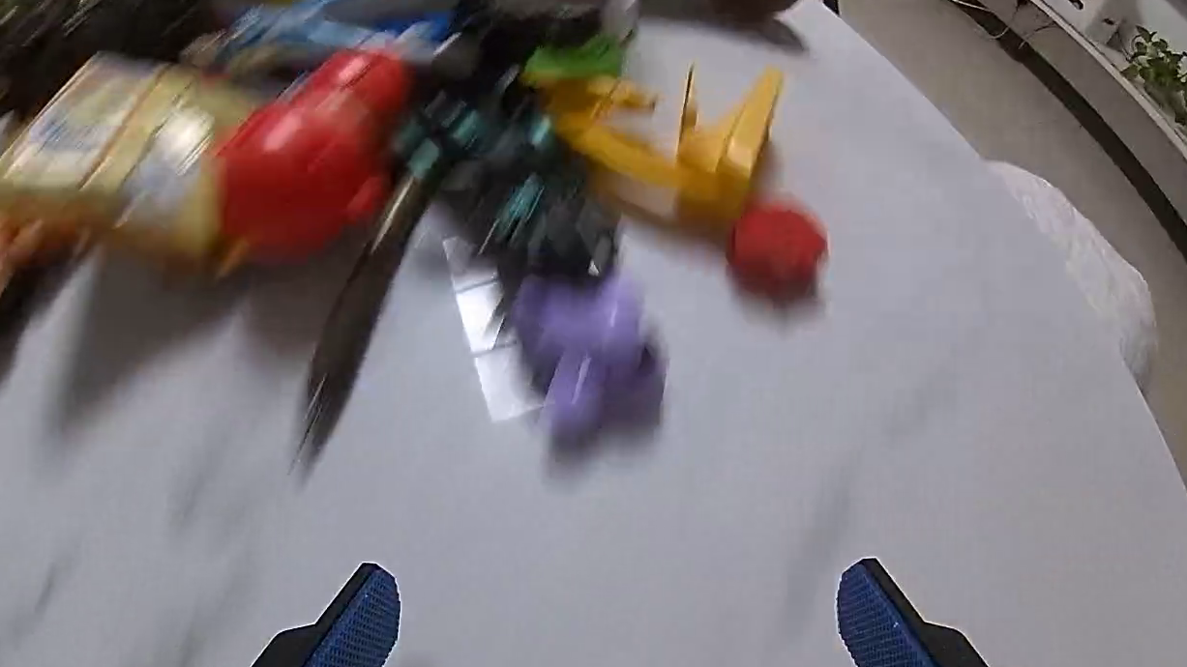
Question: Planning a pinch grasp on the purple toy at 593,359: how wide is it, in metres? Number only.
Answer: 0.032

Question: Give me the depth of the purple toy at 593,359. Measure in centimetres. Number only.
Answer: 14.9

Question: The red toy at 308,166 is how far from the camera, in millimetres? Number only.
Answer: 134

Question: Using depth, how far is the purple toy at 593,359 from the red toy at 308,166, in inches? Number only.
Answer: 3.7

